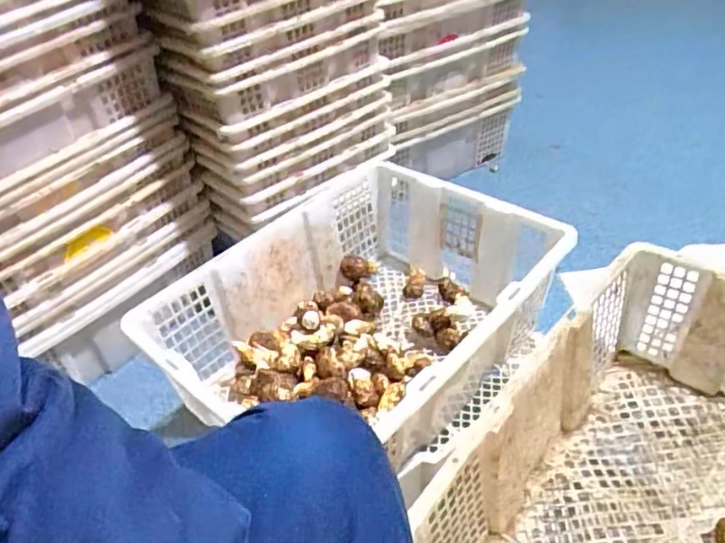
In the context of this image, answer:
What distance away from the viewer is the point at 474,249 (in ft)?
2.813

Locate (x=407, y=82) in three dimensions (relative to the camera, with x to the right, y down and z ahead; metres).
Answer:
(0.094, -0.399, 1.239)

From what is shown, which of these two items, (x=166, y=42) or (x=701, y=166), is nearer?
(x=166, y=42)

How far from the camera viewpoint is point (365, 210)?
95.6 centimetres

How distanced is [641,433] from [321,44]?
745 mm

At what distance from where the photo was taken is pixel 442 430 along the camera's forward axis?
71.8cm

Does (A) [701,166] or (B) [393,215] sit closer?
(B) [393,215]

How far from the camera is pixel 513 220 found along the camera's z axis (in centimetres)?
77.8

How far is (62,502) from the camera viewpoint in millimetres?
257

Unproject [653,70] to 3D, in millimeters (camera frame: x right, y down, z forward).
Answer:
(698, -482, 1416)

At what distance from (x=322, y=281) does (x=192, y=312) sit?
0.733ft

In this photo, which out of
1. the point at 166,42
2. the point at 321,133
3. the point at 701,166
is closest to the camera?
the point at 166,42

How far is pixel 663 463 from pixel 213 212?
0.827 metres

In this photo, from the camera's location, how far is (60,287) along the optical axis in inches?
36.33

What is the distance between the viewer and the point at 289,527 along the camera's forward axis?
317 mm

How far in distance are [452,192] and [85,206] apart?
0.580 m

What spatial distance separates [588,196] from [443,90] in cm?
40.9

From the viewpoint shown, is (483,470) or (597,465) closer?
(483,470)

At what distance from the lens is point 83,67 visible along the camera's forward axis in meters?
0.845

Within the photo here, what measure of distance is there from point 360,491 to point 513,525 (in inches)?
13.54

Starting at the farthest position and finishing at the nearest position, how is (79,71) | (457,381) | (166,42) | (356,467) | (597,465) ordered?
(166,42)
(79,71)
(457,381)
(597,465)
(356,467)

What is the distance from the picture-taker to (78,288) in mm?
948

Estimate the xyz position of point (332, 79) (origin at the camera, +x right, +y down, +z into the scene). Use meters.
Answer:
(-0.051, -0.334, 1.021)
